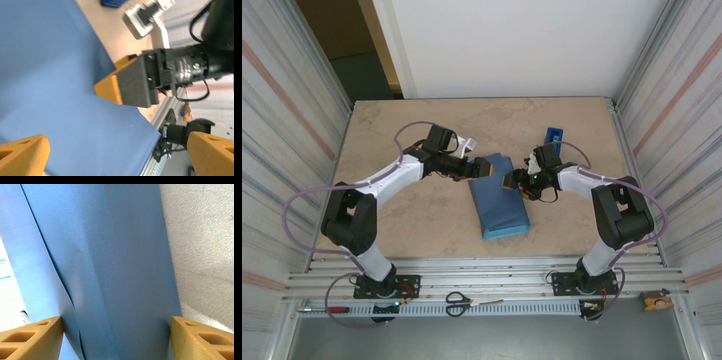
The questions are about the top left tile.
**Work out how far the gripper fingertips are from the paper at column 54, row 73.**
Right now, the paper at column 54, row 73 is 10.0 cm from the gripper tips.

